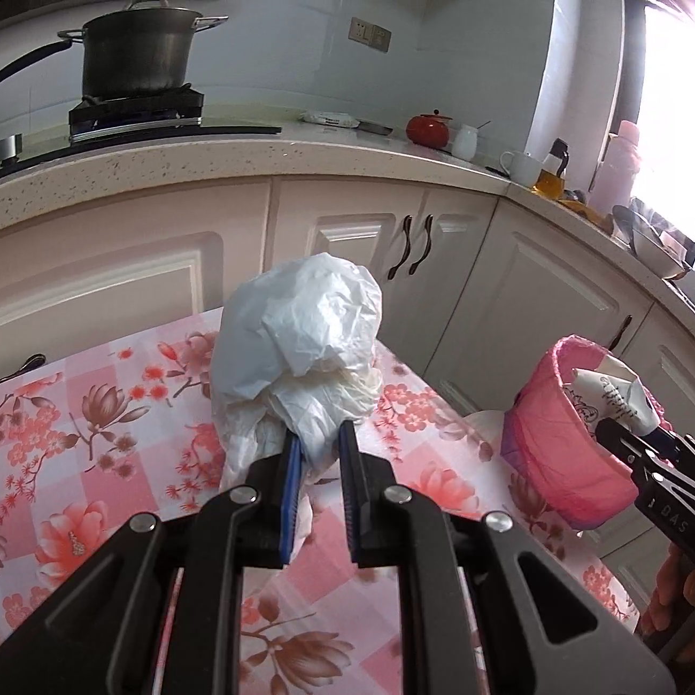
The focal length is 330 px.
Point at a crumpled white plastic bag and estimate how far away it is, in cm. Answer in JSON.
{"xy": [301, 342], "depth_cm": 10.1}
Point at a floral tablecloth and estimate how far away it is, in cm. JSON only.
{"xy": [55, 428], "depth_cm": 22.1}
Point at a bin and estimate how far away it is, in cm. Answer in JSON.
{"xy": [563, 444], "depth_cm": 25.1}
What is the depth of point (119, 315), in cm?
32.4
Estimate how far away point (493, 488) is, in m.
0.256
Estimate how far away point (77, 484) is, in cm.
19.4
